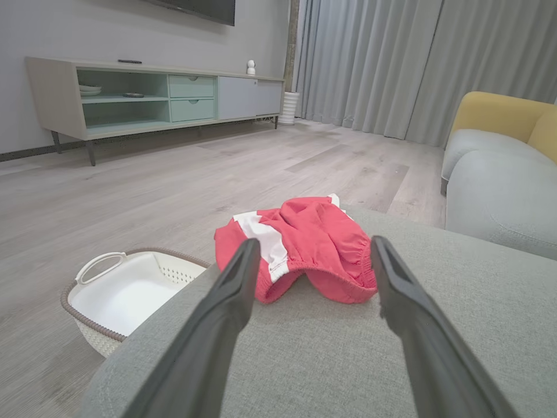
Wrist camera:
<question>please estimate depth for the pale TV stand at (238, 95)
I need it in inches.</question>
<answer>About 99.3 in</answer>
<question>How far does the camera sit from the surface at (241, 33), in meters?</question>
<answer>About 2.897 m</answer>
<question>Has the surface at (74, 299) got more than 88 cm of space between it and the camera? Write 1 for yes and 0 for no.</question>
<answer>0</answer>
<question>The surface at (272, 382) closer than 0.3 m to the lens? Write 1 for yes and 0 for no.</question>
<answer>1</answer>
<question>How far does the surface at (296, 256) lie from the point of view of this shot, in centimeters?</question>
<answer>About 29.8 cm</answer>
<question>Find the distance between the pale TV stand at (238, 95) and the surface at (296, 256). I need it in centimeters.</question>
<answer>About 247.6 cm</answer>
